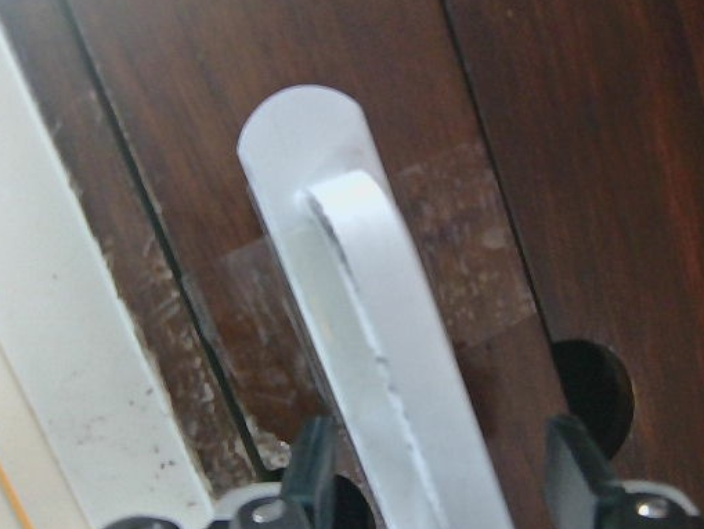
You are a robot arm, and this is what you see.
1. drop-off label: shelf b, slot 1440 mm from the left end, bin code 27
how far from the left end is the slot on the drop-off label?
1440 mm
2. distance from the point at (191, 40) to the long white bar handle seen at (385, 352) in mm?
80
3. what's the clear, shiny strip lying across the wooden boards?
it looks like a piece of clear tape.
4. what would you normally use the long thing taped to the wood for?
pulling a door or drawer open
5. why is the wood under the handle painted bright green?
it's not green, it's dark reddish brown
6. The point at (596, 478) is how far from the camera in mm?
113
7. At what distance from the camera does the long white bar handle seen at (385, 352) appear in mm?
122
